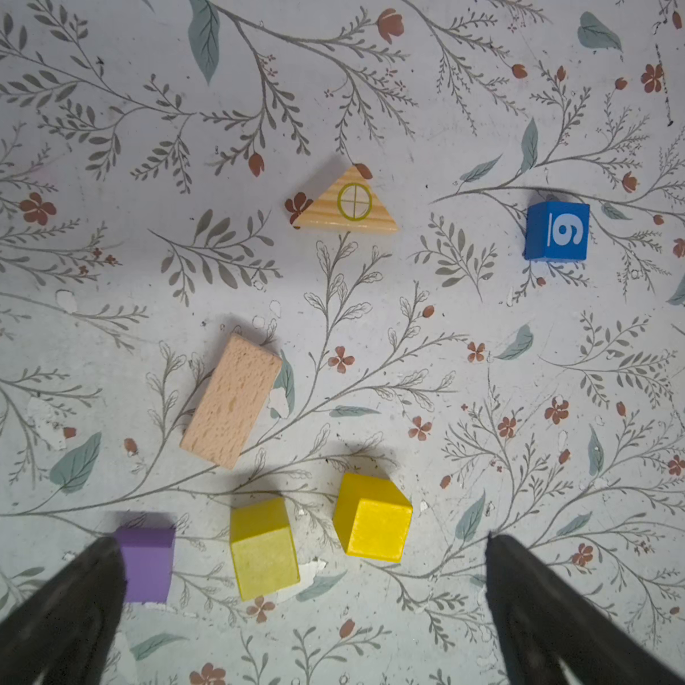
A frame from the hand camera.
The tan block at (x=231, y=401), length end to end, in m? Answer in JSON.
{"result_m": 0.060}
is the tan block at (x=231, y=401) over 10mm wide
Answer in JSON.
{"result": true}
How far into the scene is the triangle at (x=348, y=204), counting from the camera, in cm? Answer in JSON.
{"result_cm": 19.8}
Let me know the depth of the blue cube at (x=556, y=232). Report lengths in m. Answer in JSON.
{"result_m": 0.219}
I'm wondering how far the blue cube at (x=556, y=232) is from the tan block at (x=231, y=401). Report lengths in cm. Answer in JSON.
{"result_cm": 20.1}
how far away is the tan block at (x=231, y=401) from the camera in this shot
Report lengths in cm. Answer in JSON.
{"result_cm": 19.6}
